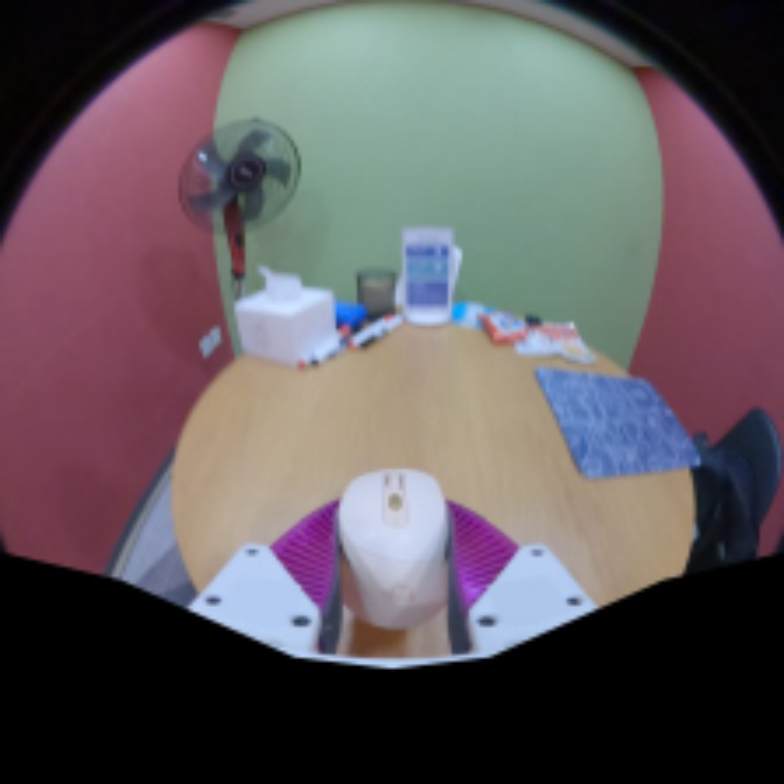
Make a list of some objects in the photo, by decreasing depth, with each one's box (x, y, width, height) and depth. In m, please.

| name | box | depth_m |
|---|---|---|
| black electric fan | [178, 119, 123, 179] | 0.683 |
| white plastic packet | [514, 322, 81, 42] | 0.603 |
| whiteboard marker | [350, 315, 52, 35] | 0.602 |
| dark glass cup | [357, 270, 39, 48] | 0.600 |
| orange snack packet | [480, 312, 48, 31] | 0.579 |
| white tissue box | [234, 287, 102, 81] | 0.459 |
| blue mouse pad | [536, 368, 164, 112] | 0.363 |

